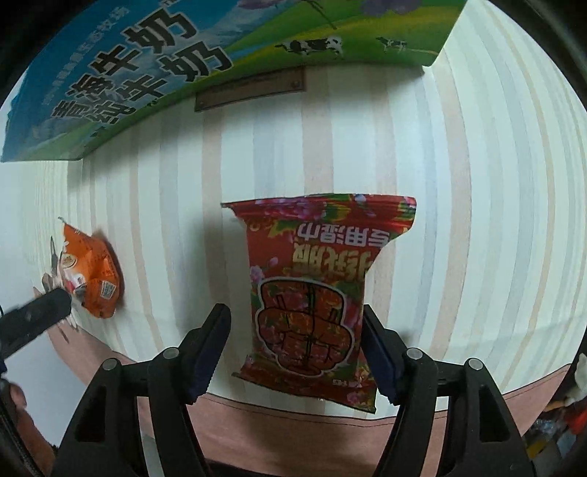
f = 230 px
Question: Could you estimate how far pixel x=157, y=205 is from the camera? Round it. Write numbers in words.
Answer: fourteen centimetres

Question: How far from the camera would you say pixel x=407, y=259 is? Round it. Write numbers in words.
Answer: eleven centimetres

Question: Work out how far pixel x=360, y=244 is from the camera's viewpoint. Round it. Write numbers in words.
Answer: eight centimetres

